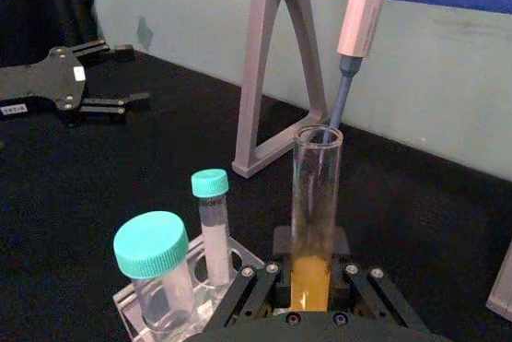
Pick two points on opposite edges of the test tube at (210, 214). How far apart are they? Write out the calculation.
Actual size ≈ 7.3 cm
Edges: (209, 170), (212, 285)
Size in the image = √((212 - 209)² + (285 - 170)²) = 115 px
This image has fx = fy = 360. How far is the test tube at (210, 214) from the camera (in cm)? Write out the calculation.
Depth = focal length × actual size / size in the image = 360 × 7.3 / 115 = 22.9 cm
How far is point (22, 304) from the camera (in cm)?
28.0
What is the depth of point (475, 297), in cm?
28.0
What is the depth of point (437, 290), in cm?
28.6
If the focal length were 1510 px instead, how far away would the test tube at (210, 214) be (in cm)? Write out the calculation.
Depth = focal length × actual size / size in the image = 1510 × 7.3 / 115 = 95.9 cm
